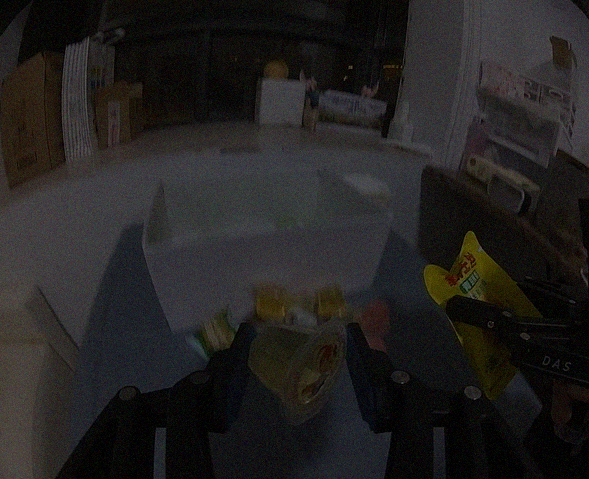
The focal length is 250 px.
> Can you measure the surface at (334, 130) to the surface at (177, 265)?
about 0.822 m
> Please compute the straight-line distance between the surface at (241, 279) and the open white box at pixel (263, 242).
about 0.048 m
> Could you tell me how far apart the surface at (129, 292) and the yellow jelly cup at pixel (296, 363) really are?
about 0.328 m
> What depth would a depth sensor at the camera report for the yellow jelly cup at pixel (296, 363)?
about 0.081 m
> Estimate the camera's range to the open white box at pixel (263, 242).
about 0.243 m
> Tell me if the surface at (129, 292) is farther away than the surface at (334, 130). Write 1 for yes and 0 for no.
0
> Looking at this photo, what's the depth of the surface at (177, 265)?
about 0.218 m
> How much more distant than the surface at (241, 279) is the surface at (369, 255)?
about 0.060 m
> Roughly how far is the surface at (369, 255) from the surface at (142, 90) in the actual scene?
about 1.030 m
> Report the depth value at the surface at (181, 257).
about 0.216 m
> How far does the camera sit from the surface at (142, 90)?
about 0.733 m
